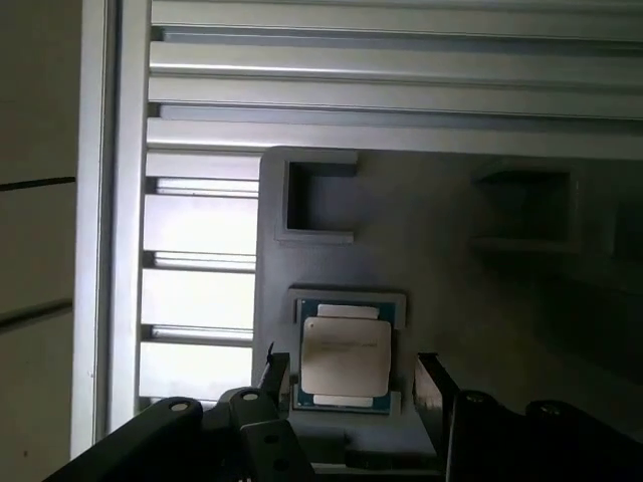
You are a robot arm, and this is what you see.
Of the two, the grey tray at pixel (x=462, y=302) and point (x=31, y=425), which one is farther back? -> point (x=31, y=425)
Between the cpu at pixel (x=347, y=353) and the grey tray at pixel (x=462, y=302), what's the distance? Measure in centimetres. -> 6.5
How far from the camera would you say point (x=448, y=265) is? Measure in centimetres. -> 20.0
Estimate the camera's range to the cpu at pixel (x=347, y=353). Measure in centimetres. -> 18.8
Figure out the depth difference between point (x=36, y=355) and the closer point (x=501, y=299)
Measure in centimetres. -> 86.6
